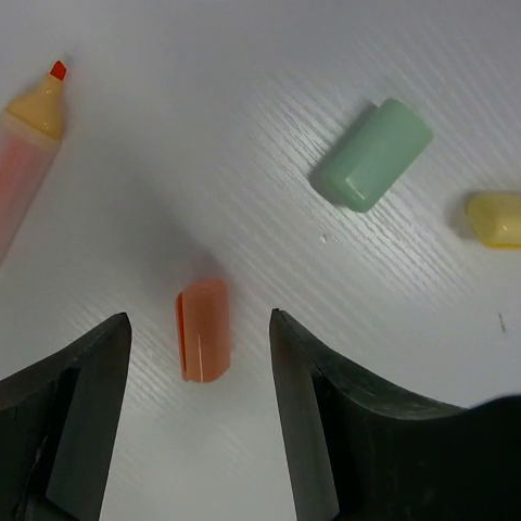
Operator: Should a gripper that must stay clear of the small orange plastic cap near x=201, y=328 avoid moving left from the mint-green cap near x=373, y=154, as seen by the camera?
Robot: yes
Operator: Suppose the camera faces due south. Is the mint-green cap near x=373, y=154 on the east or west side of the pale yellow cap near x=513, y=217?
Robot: east
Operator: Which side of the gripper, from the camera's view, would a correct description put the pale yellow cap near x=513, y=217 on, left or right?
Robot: right
